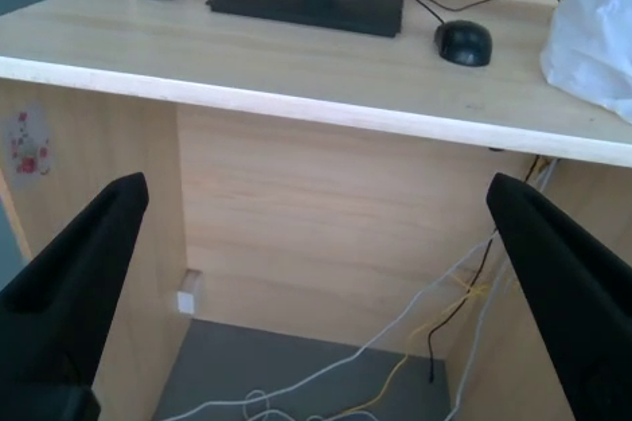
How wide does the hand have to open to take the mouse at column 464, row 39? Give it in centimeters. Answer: The mouse at column 464, row 39: about 5.1 centimeters.
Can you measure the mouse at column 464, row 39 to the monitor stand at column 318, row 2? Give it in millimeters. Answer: Somewhere around 188 millimeters.
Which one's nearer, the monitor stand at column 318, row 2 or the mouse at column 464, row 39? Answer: The mouse sits closer.
